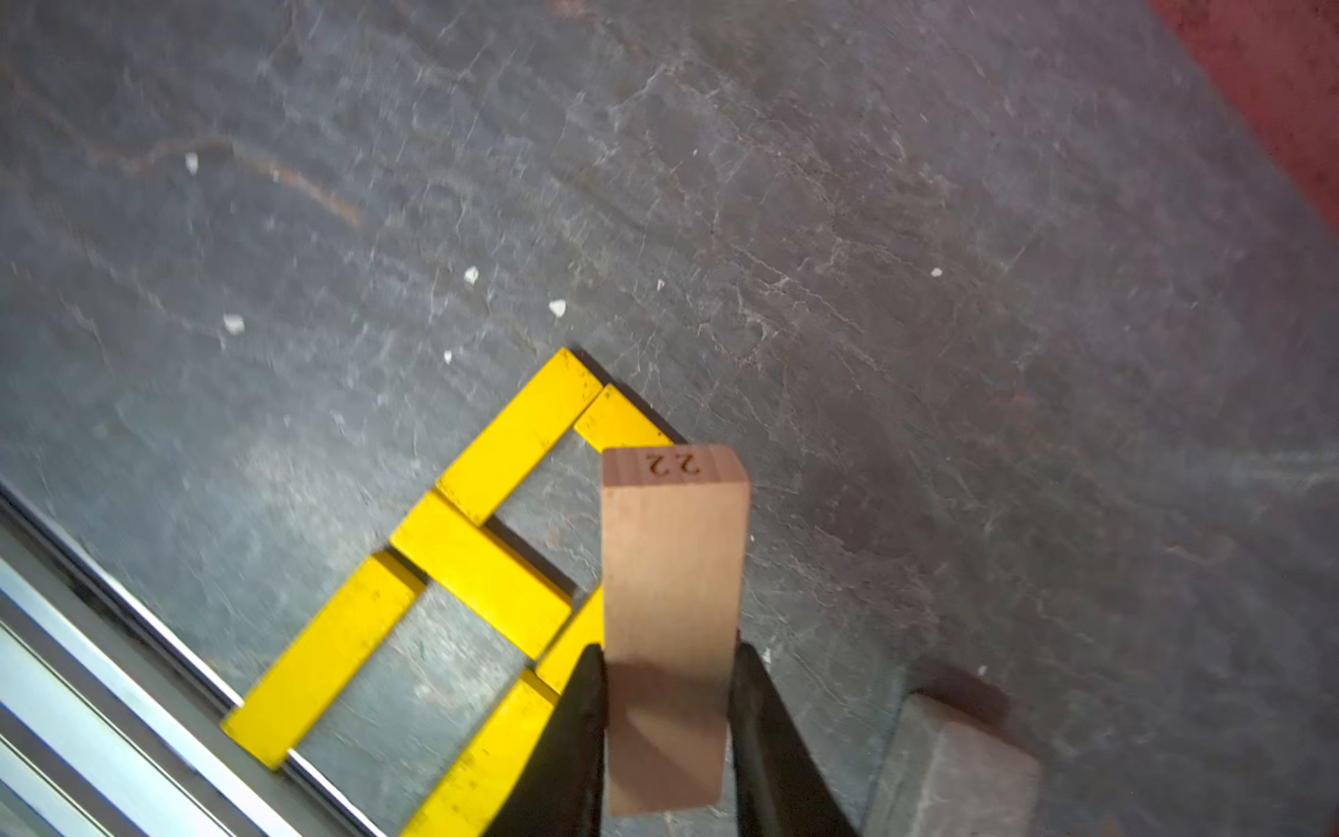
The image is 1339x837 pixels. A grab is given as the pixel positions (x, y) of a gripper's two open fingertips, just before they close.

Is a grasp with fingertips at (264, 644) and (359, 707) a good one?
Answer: Yes

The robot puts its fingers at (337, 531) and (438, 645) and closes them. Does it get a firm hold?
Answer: Yes

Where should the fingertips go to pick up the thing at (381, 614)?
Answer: [[287, 618], [370, 693]]

